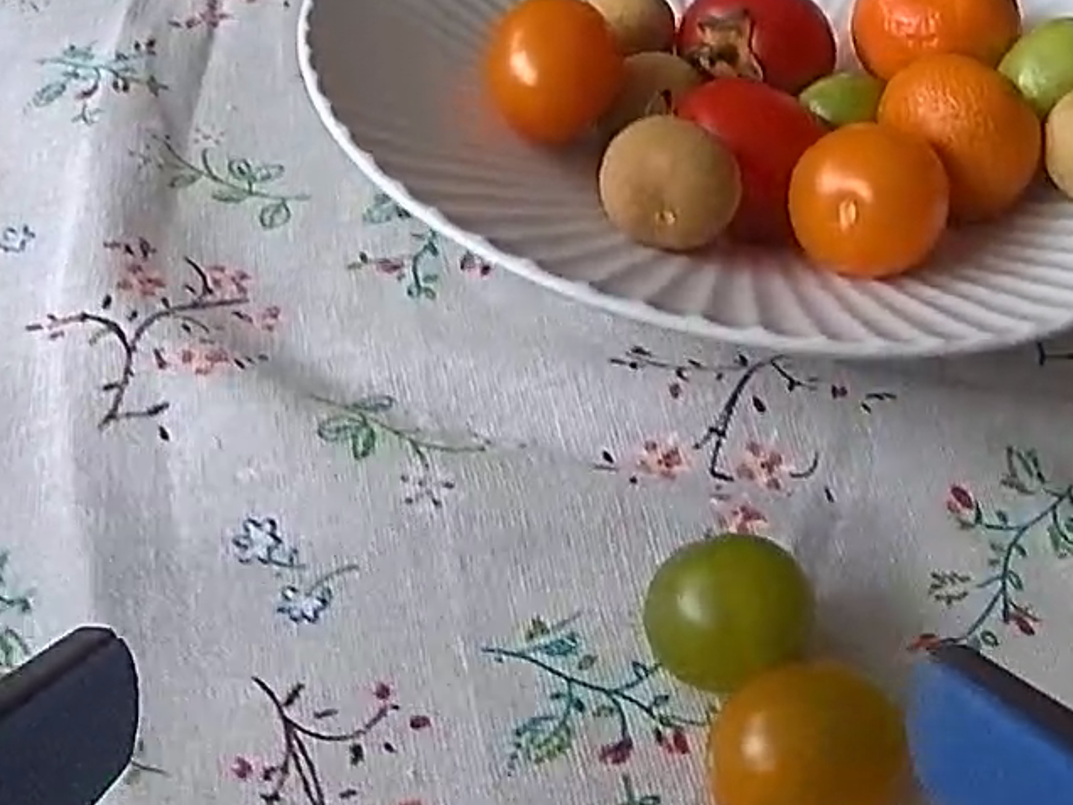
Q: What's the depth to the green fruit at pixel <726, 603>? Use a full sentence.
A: From where the picture was taken, the green fruit at pixel <726, 603> is about 19.1 cm away.
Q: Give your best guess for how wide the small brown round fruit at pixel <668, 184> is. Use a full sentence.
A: The small brown round fruit at pixel <668, 184> is roughly 2.7 cm across.
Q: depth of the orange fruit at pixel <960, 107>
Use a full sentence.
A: By my estimate, the orange fruit at pixel <960, 107> is 24.3 cm from the camera.
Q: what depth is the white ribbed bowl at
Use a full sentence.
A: Relative to the camera, the white ribbed bowl sits at a depth of 28.4 cm.
